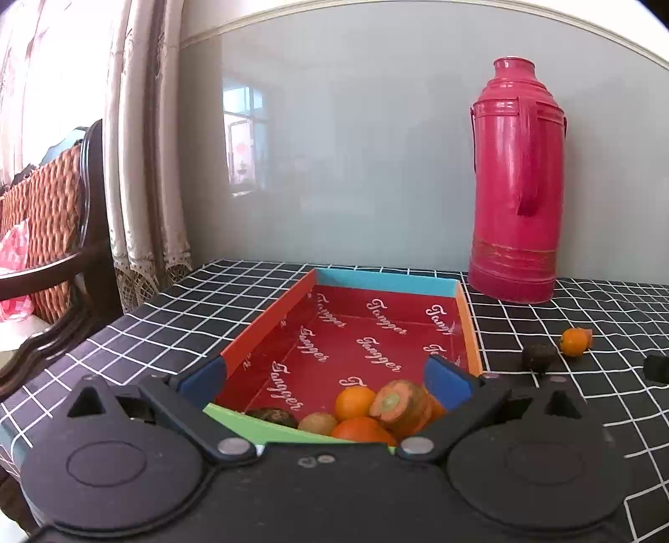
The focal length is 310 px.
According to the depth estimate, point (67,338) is 0.511 m from the camera.
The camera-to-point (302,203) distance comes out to 0.581 m.
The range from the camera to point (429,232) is 0.532 m.
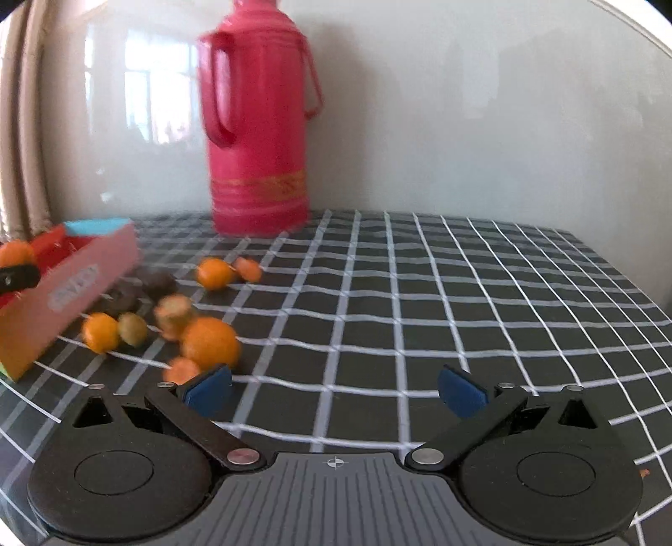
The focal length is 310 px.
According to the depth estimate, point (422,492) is 0.046 m from the camera.
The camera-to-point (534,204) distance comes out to 0.473 m.
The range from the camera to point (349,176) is 0.497 m.
